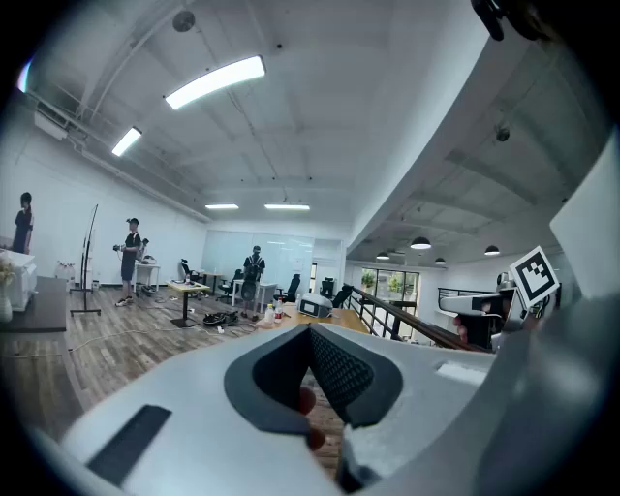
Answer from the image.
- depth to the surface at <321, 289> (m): 5.83
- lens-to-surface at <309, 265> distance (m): 4.69
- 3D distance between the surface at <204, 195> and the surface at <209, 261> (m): 2.60
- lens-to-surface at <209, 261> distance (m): 5.16
